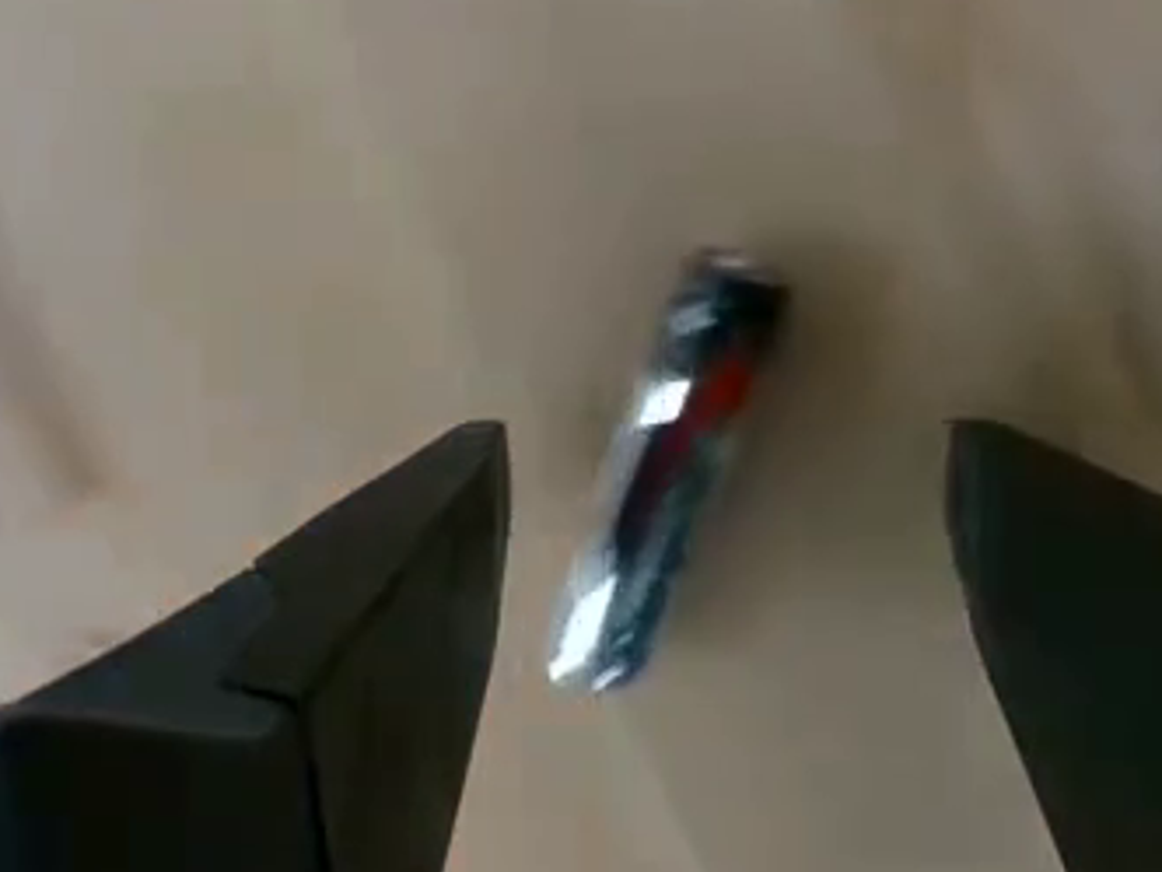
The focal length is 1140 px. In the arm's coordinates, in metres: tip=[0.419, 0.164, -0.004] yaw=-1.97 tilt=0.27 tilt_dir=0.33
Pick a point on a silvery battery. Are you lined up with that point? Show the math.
Silvery battery: at (729, 299)
Spot straight below the gripper: (750, 462)
Gap right in the picture: about -0.002 m
Gap up in the picture: about 0.017 m
Picture right, in the arm's axes = (cos(yaw), sin(yaw)) = (cos(-1.97), sin(-1.97)) = (-0.389, -0.921)
Picture up, in the arm's axes = (-sin(yaw), cos(yaw)) = (0.921, -0.389)
Move = gap right * picture right + gap up * picture up = -0.002 * (-0.389, -0.921) + 0.017 * (0.921, -0.389) = (0.016, -0.005) m
Target = tip + move = (0.419, 0.164) + (0.016, -0.005) = (0.435, 0.159) m
Distance to move = sqrt(0.016^2 + (-0.005)^2) = 0.017 m
Lined up (within 0.02 m)? 0.017 < 0.02, so yes
